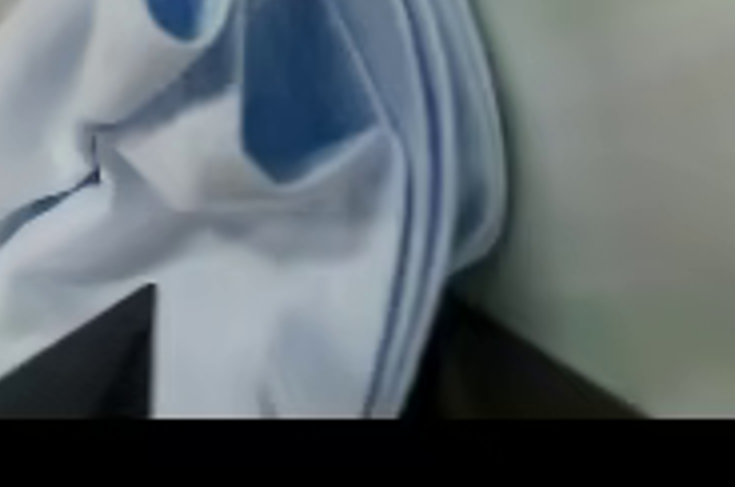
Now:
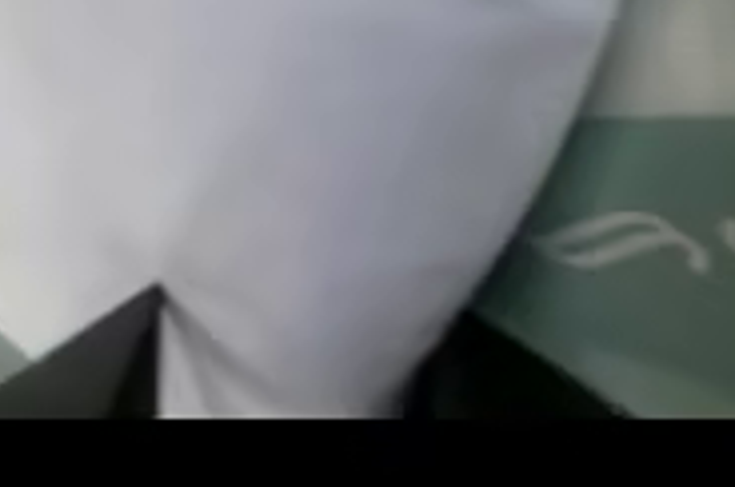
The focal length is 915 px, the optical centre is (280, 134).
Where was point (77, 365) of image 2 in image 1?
on the gripper
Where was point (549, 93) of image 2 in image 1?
out of view
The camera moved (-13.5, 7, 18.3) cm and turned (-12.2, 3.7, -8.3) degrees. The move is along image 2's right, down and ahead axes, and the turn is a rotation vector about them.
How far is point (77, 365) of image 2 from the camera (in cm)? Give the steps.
Match in image 1: it moves with the camera, so can't triangulate
Depth by eye ~ 14.8 cm
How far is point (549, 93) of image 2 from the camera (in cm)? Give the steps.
Match in image 1: out of view, so can't triangulate
Depth by eye ~ 13.4 cm
